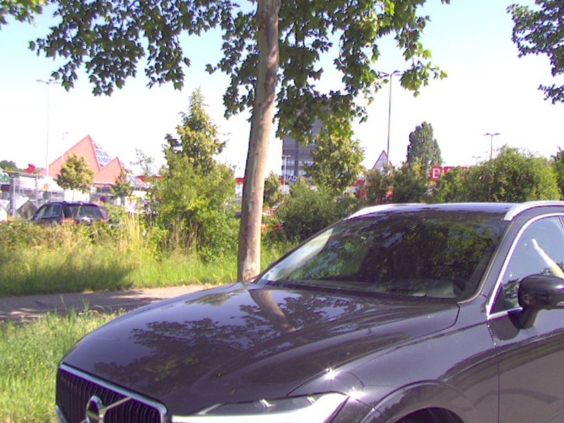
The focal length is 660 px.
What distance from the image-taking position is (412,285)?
460cm

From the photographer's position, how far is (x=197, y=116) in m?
25.4

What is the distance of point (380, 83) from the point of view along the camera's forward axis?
952cm

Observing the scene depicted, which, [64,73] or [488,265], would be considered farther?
[64,73]

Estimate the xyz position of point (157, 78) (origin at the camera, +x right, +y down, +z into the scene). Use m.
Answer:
(-1.81, -1.85, 9.49)

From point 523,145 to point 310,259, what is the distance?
21.9 meters

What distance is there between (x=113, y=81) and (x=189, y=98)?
608 inches

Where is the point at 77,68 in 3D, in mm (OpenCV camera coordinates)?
(-2828, -1894, 8943)

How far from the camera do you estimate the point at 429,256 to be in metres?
4.71

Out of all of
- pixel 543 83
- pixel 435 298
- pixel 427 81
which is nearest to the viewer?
pixel 435 298

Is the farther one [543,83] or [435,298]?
[543,83]

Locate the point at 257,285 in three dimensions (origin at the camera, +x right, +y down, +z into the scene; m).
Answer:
(-0.14, 0.40, 3.66)

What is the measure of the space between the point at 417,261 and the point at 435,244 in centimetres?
17

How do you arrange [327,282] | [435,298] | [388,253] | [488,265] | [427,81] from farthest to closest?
[427,81], [388,253], [435,298], [327,282], [488,265]

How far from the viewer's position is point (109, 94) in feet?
34.6

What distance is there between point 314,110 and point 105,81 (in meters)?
3.37

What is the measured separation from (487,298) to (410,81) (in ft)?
20.7

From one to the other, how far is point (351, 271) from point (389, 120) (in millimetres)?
47445

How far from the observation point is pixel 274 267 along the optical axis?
4.25 m

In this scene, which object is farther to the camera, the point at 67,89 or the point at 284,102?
the point at 284,102

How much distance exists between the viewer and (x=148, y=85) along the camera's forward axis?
9.60 meters

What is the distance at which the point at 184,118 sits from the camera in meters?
25.8

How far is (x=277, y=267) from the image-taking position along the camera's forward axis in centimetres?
427
